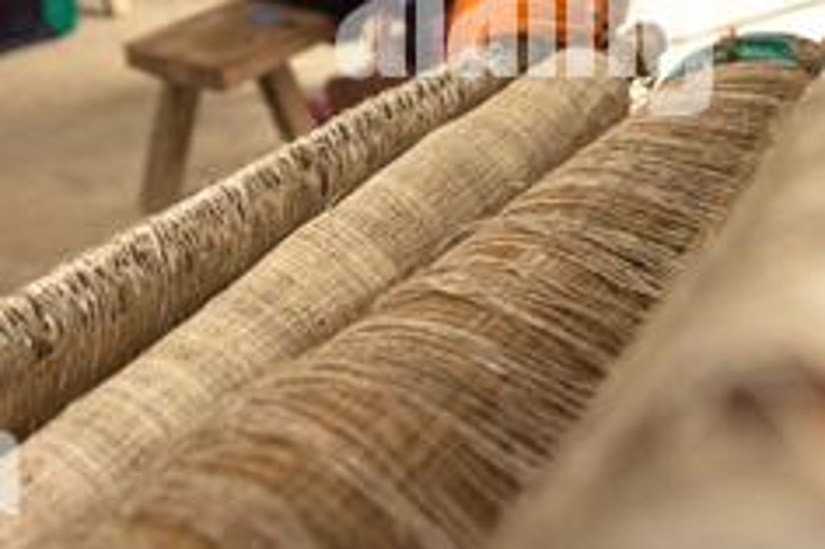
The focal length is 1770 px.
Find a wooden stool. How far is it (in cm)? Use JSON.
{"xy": [221, 68], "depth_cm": 257.5}
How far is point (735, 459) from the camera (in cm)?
97.0
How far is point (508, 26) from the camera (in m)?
1.742
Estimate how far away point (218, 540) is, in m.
1.165
